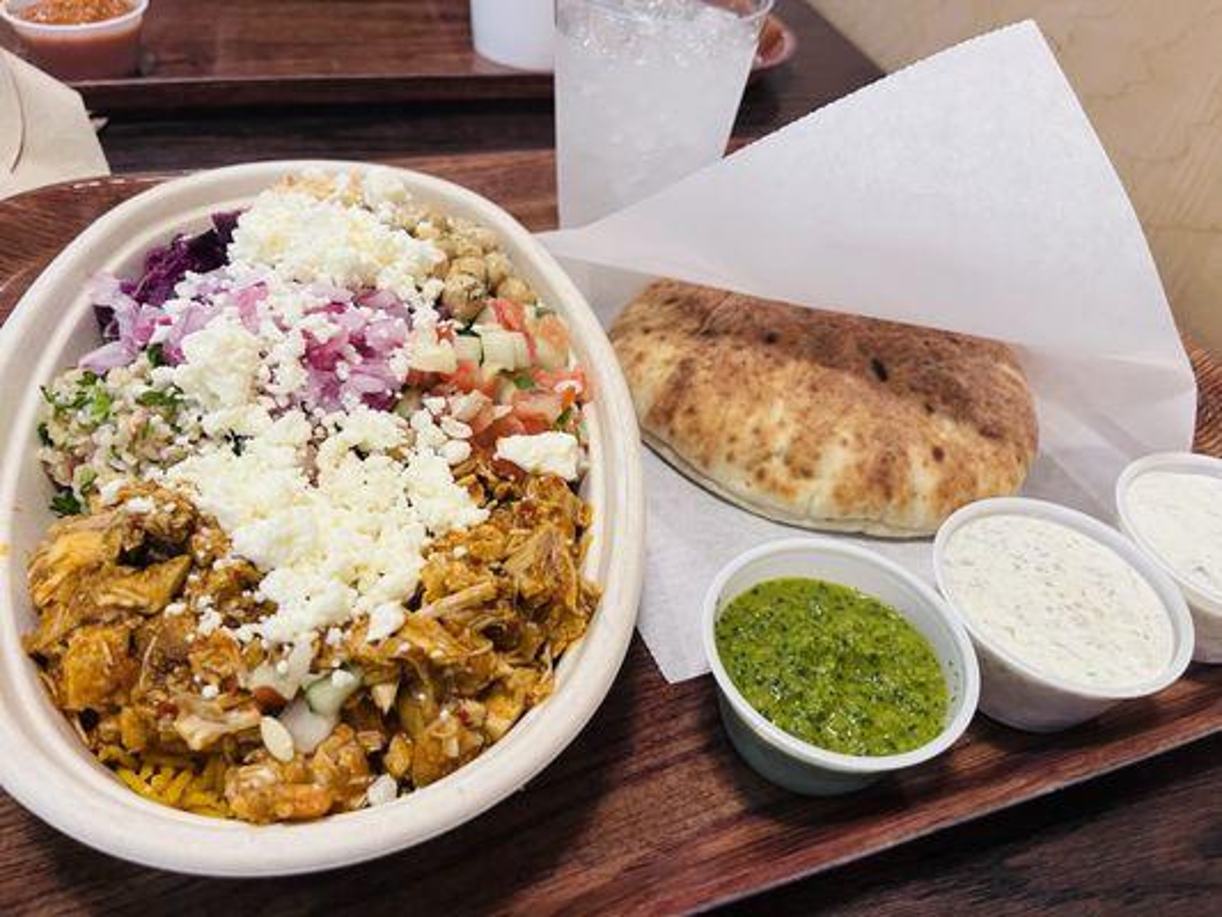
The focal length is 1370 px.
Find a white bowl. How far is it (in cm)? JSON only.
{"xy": [870, 581], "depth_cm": 41.0}
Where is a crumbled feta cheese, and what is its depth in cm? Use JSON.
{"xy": [331, 514], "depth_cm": 35.8}
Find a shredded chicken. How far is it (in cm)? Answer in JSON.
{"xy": [232, 684], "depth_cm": 33.7}
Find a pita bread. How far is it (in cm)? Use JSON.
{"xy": [826, 409], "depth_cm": 46.9}
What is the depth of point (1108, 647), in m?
0.403
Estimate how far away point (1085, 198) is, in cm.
44.4
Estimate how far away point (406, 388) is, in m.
0.406
